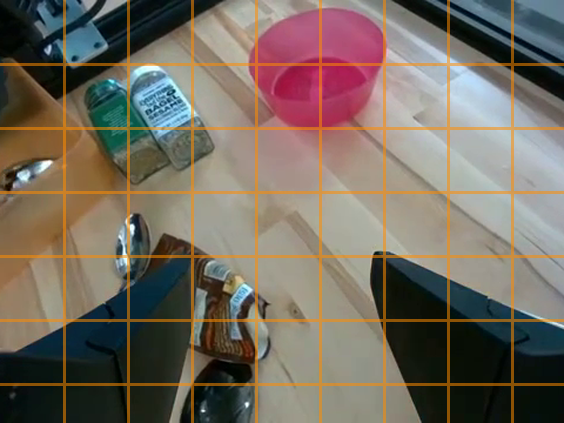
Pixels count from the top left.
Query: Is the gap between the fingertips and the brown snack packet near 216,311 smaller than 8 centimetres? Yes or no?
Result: no
